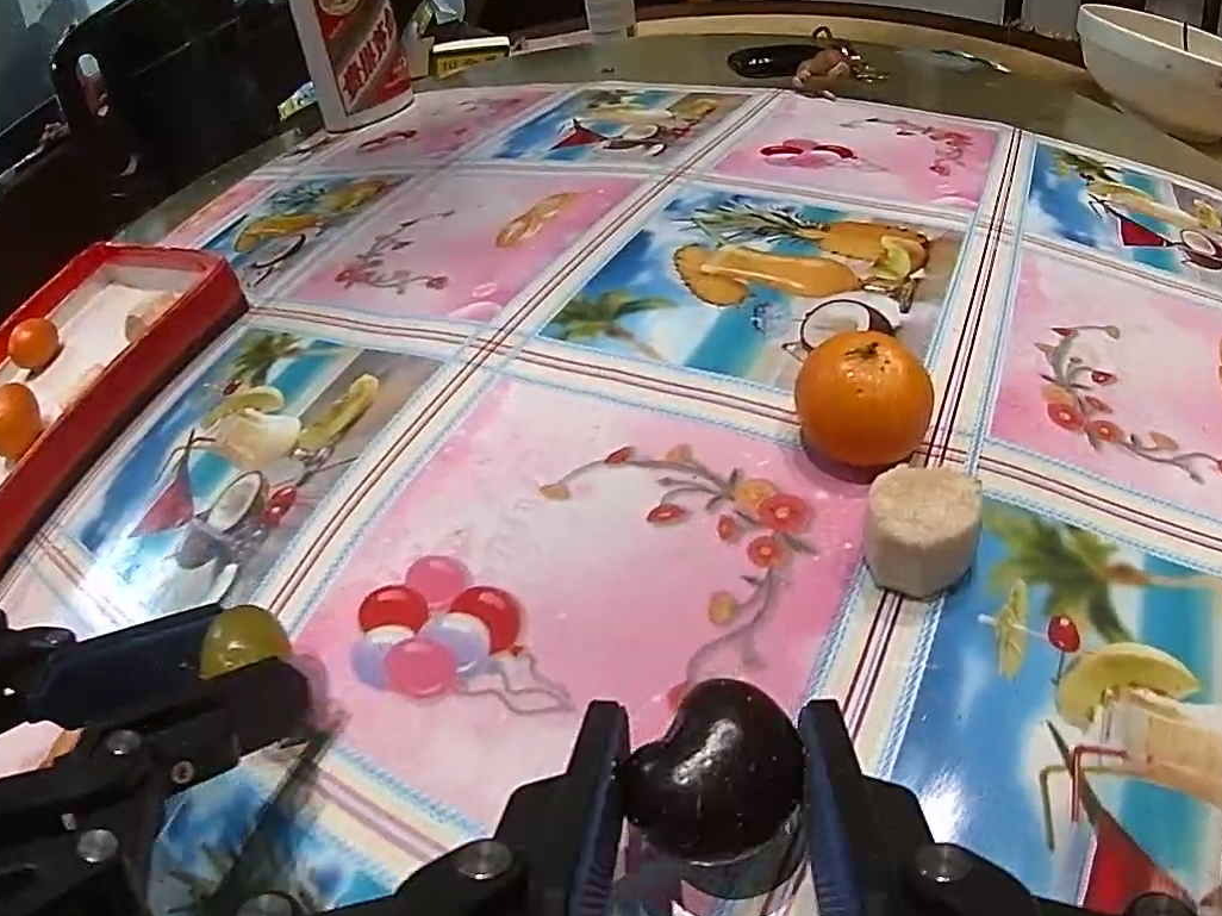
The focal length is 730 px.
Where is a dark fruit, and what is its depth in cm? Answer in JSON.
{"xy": [718, 785], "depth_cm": 10.3}
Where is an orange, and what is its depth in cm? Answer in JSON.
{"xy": [865, 392], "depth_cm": 17.2}
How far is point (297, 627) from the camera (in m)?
0.17
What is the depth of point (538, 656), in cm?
16.3
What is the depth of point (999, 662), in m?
0.15
